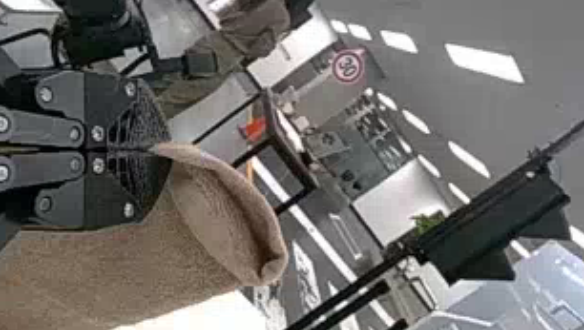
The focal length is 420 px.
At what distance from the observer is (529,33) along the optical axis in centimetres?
336.9

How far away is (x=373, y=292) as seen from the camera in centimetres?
244.7

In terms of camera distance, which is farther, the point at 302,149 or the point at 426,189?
the point at 426,189

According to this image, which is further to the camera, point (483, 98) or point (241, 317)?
point (483, 98)

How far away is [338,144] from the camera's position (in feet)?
7.54

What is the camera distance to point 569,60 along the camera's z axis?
317.0cm

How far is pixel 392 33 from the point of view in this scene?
5882mm

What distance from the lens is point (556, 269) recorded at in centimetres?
240.1

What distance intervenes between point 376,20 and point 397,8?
0.92 meters

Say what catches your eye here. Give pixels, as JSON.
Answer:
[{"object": "towel", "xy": [107, 283]}]

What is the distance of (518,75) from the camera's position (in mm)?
3487

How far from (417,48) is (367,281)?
428.8 centimetres

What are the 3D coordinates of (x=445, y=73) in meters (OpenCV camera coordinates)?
(1.997, -1.192, 5.246)

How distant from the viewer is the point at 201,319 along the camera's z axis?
72.5 cm

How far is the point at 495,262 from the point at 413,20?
384.6 centimetres

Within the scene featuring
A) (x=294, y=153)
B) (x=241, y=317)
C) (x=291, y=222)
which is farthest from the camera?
(x=291, y=222)

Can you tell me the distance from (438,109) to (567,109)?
8.893ft

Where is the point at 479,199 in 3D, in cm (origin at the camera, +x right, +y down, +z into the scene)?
(95.0, 17.3, 205.7)
